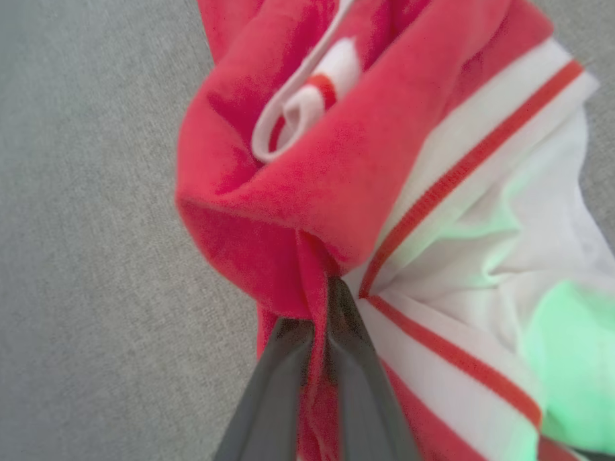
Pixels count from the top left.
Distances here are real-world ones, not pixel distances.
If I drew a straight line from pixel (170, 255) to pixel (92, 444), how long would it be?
It comes to 8.3 cm.
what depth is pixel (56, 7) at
It's 18.0 cm away.
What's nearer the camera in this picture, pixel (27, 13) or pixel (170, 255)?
It's pixel (170, 255).
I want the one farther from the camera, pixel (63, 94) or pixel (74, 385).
Pixel (63, 94), by depth.
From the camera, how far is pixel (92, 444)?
Approximately 13.2 cm.
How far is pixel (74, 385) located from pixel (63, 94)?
Roughly 13.9 cm in a straight line.
